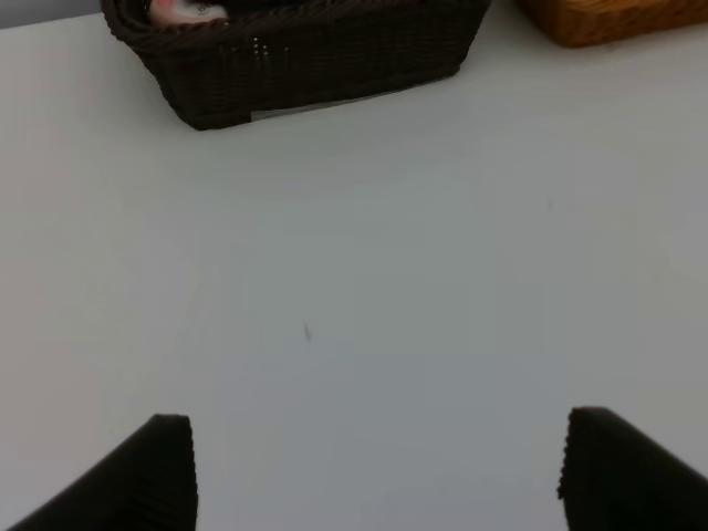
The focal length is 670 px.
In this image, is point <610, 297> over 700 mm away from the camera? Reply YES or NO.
NO

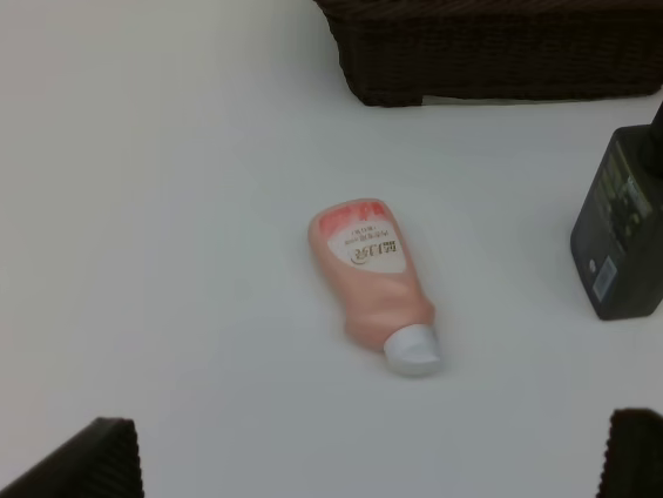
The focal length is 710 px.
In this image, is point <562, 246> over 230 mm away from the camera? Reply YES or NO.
YES

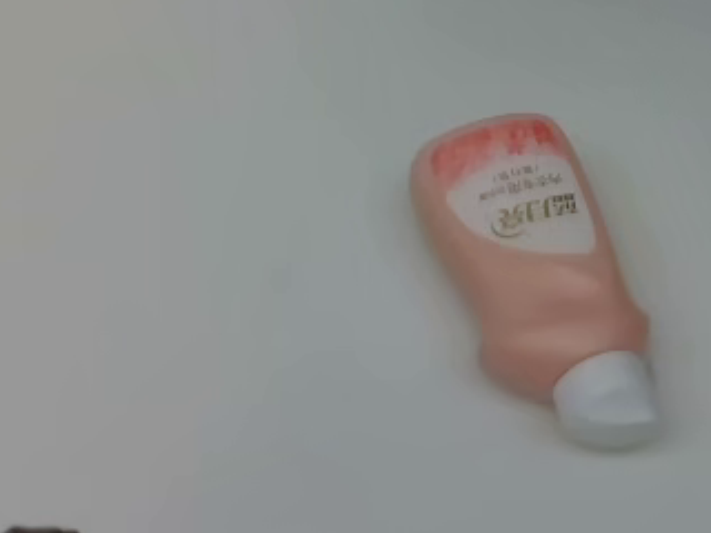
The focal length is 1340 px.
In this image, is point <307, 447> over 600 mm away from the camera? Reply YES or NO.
NO

